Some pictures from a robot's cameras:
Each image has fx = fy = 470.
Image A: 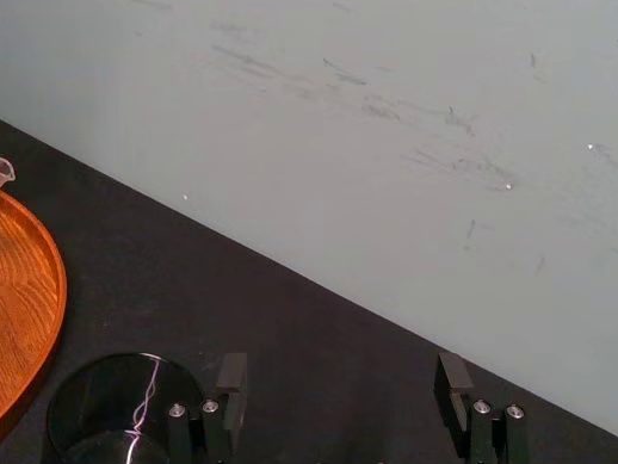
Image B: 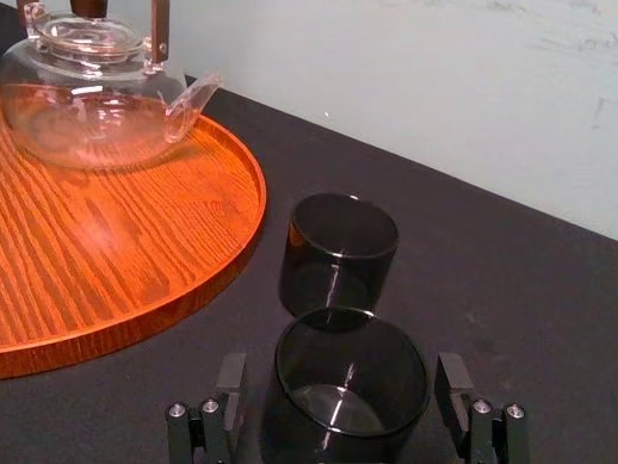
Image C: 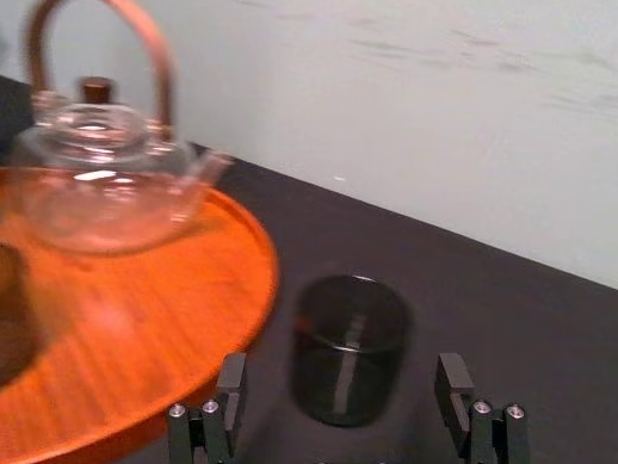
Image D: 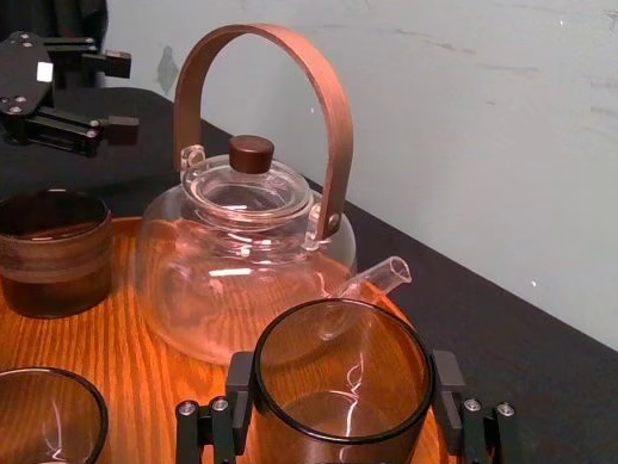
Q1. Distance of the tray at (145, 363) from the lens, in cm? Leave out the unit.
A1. 27.5

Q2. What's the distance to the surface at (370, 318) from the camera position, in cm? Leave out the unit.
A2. 19.1

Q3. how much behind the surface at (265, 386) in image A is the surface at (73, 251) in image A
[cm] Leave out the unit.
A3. 5.2

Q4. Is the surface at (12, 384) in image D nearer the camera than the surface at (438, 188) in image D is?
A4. yes

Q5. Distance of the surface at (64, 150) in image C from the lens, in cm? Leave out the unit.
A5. 34.5

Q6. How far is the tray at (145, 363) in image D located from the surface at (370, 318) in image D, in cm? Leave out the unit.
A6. 15.1

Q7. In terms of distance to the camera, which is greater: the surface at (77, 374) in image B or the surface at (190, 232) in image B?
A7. surface at (190, 232) in image B

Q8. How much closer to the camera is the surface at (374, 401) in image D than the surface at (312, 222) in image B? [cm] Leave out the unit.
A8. 10.5

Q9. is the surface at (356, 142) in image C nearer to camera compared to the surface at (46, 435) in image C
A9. no

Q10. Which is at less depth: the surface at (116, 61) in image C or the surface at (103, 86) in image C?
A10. surface at (103, 86) in image C

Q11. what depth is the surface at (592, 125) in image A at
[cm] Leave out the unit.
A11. 33.4

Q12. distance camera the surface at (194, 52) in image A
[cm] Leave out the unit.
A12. 41.3

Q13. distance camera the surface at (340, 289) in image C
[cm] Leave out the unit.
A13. 28.3

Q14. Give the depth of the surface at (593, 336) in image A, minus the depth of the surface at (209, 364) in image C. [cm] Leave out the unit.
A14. 10.2

